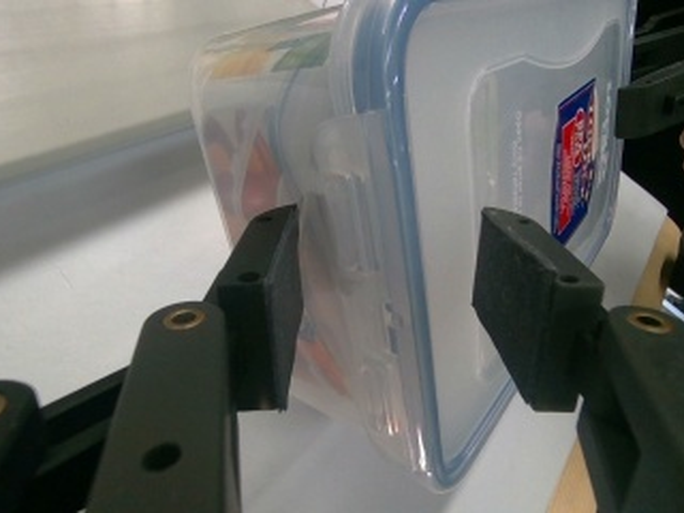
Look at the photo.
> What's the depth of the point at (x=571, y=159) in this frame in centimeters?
20.8 centimeters
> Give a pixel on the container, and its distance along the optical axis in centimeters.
(x=441, y=161), 12.0 centimeters
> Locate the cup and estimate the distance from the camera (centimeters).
I can't spot any cup.
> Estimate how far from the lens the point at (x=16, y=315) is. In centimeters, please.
17.7 centimeters
